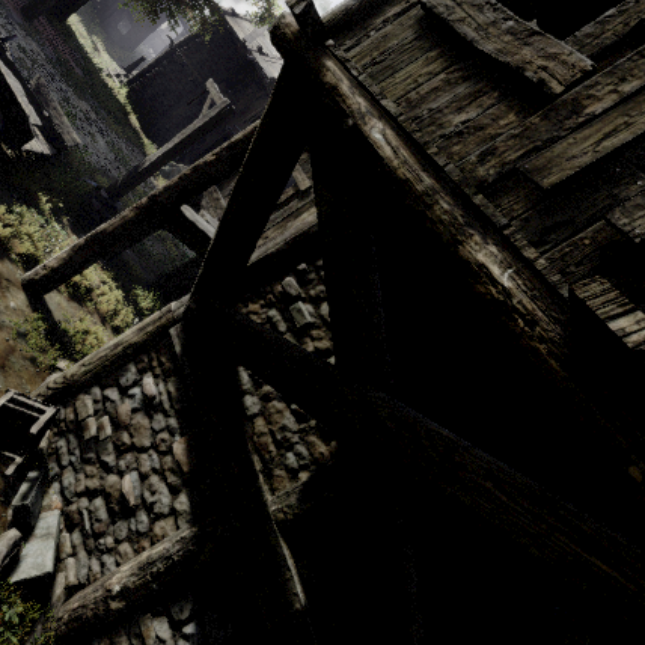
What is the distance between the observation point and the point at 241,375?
5.26m

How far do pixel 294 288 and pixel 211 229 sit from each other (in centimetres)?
351

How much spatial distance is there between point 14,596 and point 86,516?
2.84 feet

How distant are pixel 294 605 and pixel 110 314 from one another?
7.29 m

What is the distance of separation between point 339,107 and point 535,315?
185 centimetres

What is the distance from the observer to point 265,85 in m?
22.2

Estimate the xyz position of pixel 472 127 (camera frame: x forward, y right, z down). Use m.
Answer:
(2.77, 0.88, -1.16)

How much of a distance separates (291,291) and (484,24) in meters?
3.19

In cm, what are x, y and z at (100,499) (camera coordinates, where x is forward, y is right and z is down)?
(534, -242, 188)

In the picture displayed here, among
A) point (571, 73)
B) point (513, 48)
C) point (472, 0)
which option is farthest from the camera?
point (472, 0)

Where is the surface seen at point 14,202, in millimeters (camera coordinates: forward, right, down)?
(8206, -5527, -2166)

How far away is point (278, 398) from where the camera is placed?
5035 millimetres

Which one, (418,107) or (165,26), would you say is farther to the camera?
(165,26)

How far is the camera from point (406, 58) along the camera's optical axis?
3166 millimetres

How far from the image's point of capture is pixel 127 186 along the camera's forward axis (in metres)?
10.8

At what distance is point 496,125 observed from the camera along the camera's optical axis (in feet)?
8.93

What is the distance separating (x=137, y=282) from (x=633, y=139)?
37.0 feet

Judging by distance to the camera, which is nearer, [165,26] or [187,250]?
[187,250]

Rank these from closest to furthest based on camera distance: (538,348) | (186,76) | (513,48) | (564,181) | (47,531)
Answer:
(538,348), (564,181), (513,48), (47,531), (186,76)

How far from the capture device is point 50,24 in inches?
750

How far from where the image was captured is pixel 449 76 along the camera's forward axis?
2.98 meters

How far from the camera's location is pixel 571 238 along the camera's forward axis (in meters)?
2.35

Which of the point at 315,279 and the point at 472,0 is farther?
the point at 315,279
